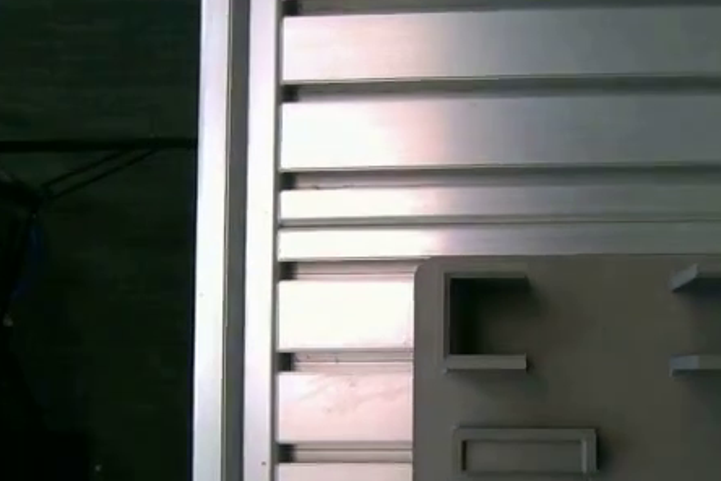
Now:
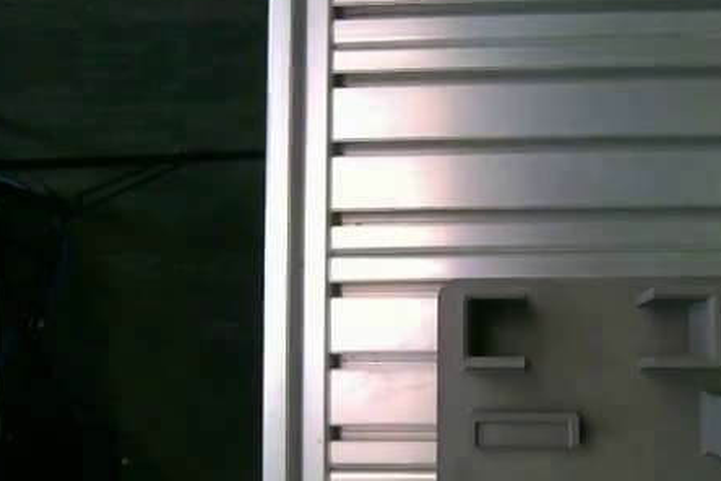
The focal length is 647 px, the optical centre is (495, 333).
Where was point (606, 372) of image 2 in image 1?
[630, 376]
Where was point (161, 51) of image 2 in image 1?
[138, 31]
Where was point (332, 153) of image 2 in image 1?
[281, 99]
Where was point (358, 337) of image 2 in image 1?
[313, 330]
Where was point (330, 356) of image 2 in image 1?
[278, 355]
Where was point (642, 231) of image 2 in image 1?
[675, 196]
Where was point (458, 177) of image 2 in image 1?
[442, 129]
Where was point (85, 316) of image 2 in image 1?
[56, 313]
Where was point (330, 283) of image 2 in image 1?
[279, 262]
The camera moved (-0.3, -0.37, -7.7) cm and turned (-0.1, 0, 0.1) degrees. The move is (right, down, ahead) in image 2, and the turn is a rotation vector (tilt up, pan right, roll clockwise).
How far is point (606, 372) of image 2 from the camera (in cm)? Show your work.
Match in image 1: (630, 376)
Lens distortion: small
Corrected for the turn = (630, 376) rotated by (0.1, 0, -0.1) degrees = (630, 375)
Shift in x = 630 - 606 = 24 px
Pixels from centre = 630 - 495 = 135 px
Depth = (focal length * move right - pixels from centre * move ahead) / shift = (647 * (-0.3) - 135 * (-7.7)) / 24 = (-194.1 - (-1039.5)) / 24 = 845.4 / 24 = 35.2 cm
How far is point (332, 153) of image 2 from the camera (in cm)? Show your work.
Match in image 1: (281, 99)
Lens distortion: small
Corrected for the turn = (281, 99) rotated by (0.1, 0, -0.1) degrees = (280, 98)
Shift in y = 98 - 153 = -55 px
Pixels from centre = 98 - 333 = -235 px
Depth = (focal length * move down - pixels from centre * move ahead) / shift = (647 * (-0.37) - (-235) * (-7.7)) / (-55) = (-239.39 - 1809.5) / (-55) = -2048.89 / (-55) = 37.3 cm
